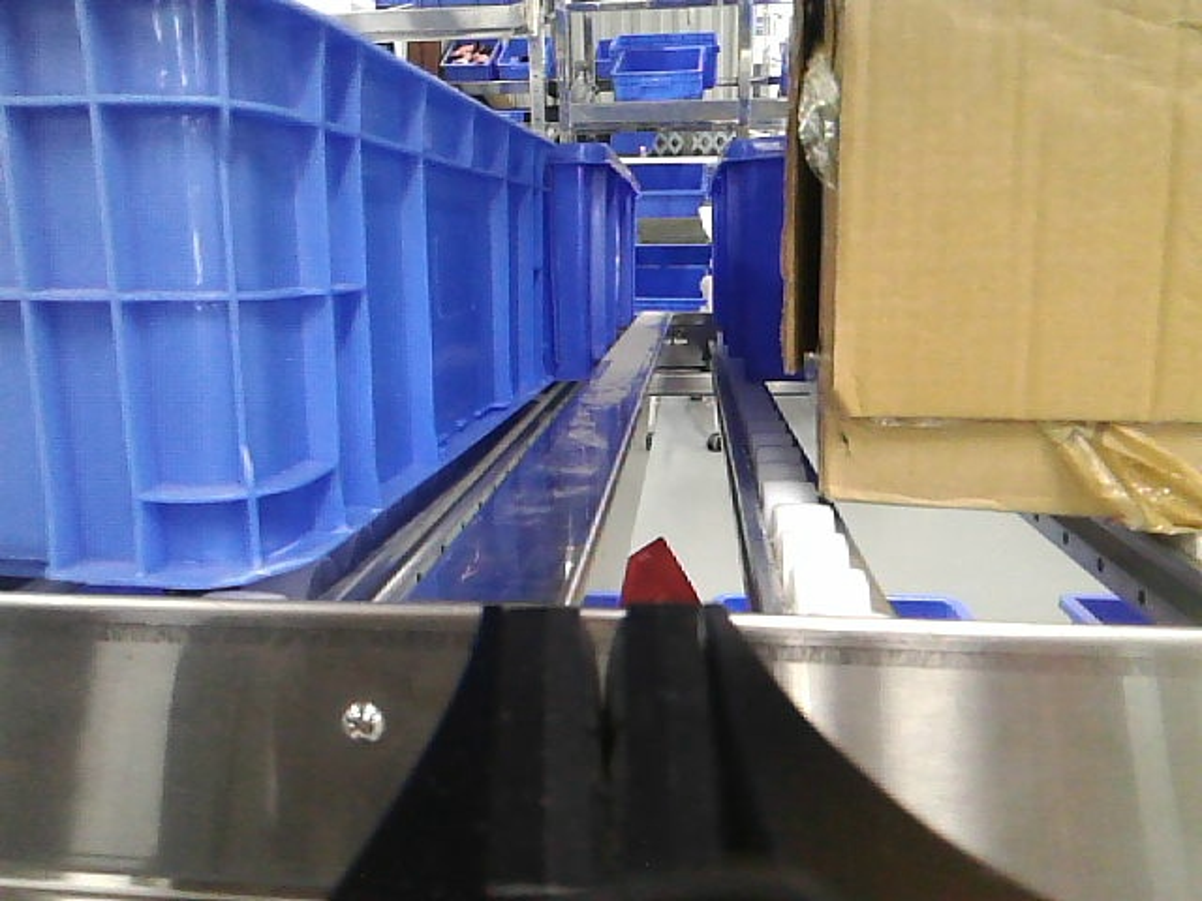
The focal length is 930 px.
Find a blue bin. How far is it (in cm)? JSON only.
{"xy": [748, 179], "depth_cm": 63.8}
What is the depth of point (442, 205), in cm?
39.0
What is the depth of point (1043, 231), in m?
0.313
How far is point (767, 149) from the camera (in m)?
0.629
